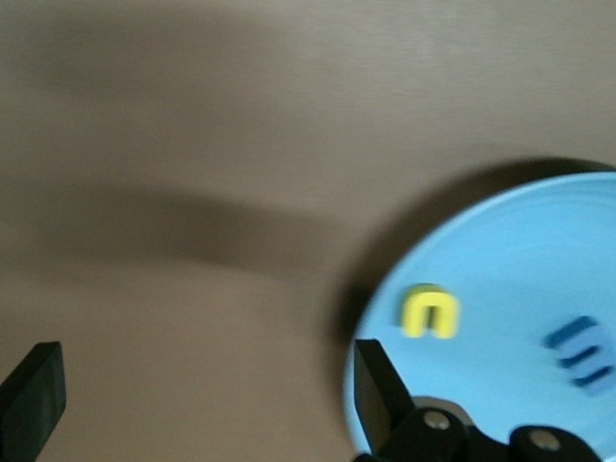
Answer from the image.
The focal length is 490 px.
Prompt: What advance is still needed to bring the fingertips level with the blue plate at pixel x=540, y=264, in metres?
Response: 0.062 m

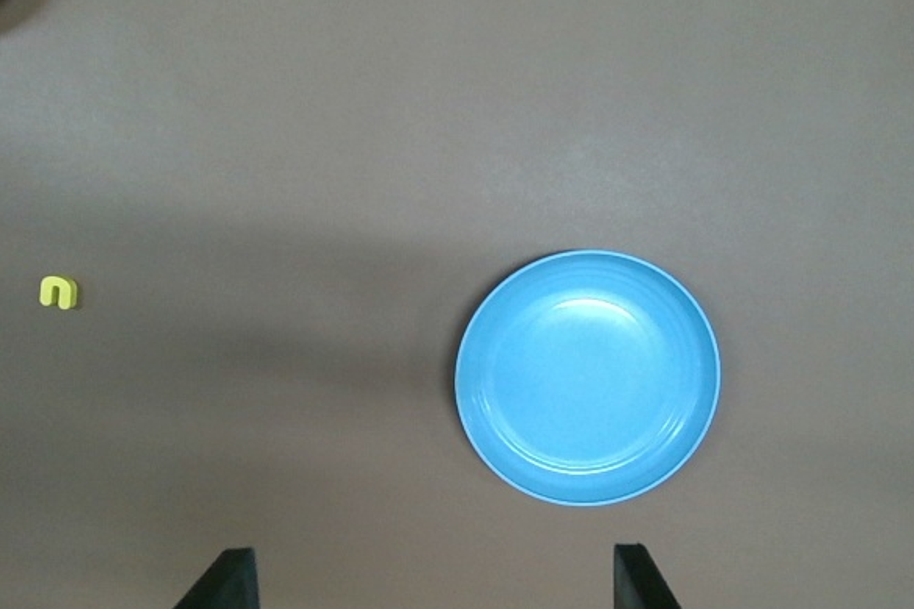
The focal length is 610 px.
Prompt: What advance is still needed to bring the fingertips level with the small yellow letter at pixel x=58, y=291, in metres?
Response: 0.313 m

